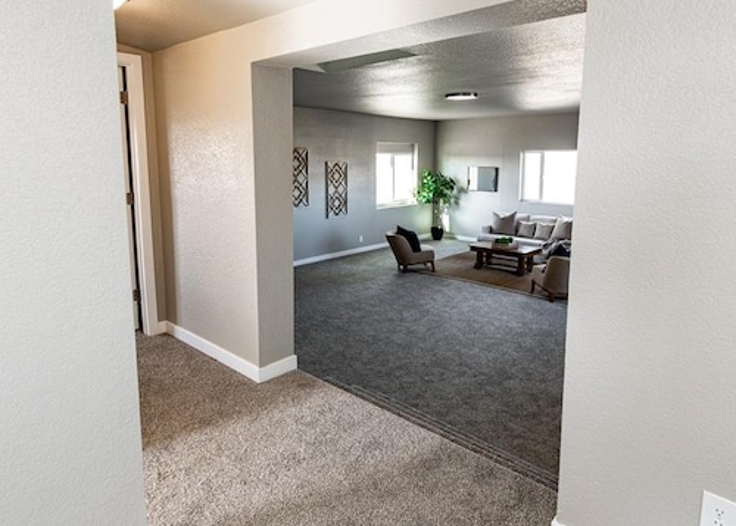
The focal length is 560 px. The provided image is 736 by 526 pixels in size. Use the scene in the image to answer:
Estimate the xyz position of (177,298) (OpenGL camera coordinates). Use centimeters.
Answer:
(-158, -29, -463)

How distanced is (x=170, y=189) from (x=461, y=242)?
297 inches

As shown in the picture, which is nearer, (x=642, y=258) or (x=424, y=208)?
(x=642, y=258)

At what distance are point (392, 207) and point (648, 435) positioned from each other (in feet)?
29.3

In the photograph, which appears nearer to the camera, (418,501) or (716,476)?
(716,476)

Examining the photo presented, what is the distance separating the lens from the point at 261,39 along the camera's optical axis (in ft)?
11.1

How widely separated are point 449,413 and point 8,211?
108 inches

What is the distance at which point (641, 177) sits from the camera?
186 cm

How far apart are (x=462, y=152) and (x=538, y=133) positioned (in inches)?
61.2

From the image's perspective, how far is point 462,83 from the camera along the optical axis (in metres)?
6.02

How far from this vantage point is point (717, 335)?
1.76 metres

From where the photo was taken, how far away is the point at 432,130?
1135 cm

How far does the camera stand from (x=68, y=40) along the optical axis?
160 cm

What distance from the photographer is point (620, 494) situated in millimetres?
2037

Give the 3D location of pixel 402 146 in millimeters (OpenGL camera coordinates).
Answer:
(656, 2218, -10859)

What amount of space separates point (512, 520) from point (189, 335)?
302 cm

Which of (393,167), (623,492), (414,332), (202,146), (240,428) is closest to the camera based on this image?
(623,492)

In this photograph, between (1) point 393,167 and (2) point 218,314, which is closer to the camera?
(2) point 218,314

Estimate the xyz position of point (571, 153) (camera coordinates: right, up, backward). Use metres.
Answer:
(3.47, 1.85, -9.75)

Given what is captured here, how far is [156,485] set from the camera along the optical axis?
2.63 metres

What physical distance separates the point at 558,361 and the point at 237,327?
2549 millimetres

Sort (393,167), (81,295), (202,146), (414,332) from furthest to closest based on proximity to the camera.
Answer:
(393,167), (414,332), (202,146), (81,295)

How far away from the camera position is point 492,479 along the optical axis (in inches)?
108
